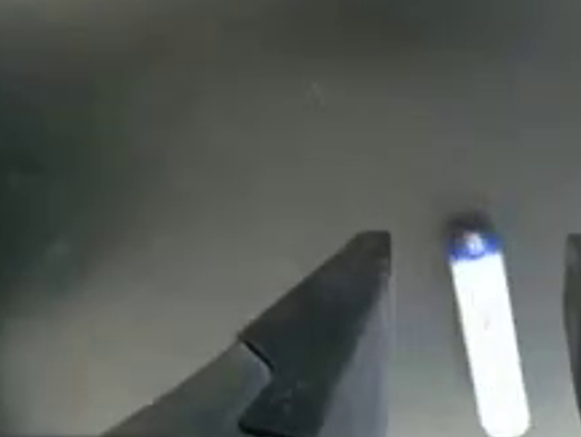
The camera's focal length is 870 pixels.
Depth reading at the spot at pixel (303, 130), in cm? ~16.5 cm
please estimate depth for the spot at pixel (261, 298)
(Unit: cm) ~18.1 cm
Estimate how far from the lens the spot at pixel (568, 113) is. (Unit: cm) ~15.9 cm
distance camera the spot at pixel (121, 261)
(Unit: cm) ~18.0 cm
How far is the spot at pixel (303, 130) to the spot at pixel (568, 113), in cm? ~5.0 cm
